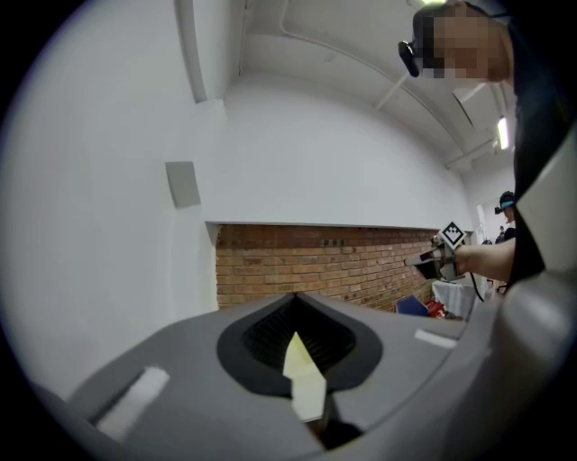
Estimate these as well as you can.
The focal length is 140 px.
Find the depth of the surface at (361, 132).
41.1 in
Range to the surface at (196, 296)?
20.7 in
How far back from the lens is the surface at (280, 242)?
34.0 in
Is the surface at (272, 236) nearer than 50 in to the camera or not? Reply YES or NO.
YES
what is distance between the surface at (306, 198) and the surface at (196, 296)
30.9 in
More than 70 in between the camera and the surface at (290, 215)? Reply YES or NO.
NO
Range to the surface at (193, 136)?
19.3 in
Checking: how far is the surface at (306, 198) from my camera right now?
31.1 in
